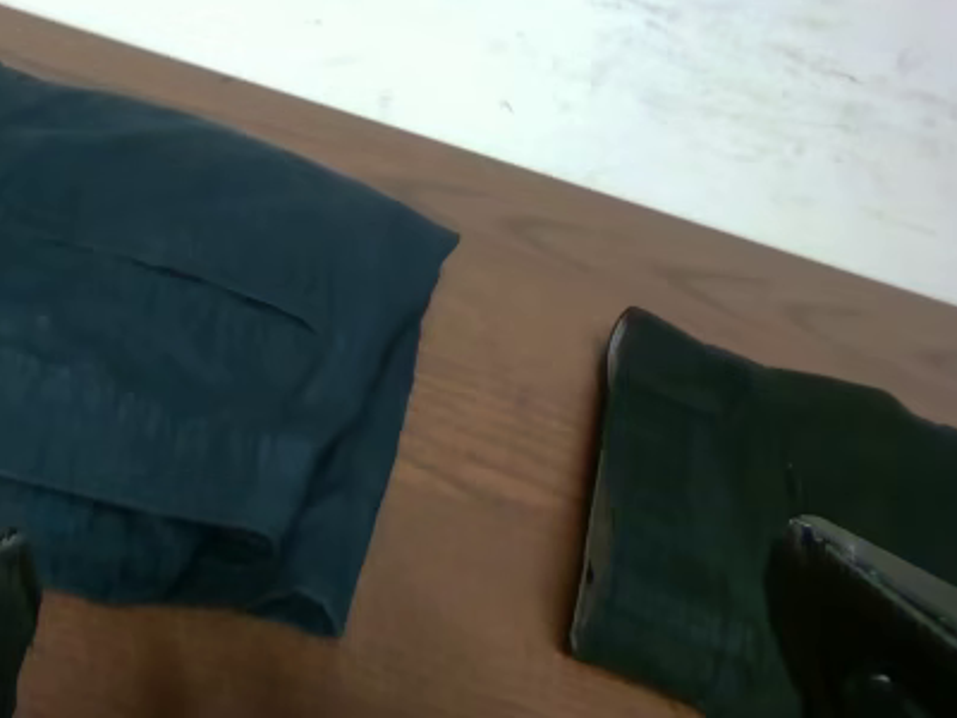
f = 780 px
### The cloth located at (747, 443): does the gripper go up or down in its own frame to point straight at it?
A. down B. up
A.

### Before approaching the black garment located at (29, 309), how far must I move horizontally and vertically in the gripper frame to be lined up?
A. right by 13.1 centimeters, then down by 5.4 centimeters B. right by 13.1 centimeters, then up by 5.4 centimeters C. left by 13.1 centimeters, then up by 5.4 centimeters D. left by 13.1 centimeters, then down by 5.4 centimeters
D.

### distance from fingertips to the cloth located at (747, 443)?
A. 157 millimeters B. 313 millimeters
B.

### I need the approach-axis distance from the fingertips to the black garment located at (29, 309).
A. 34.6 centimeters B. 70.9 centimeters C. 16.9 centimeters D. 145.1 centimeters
C.

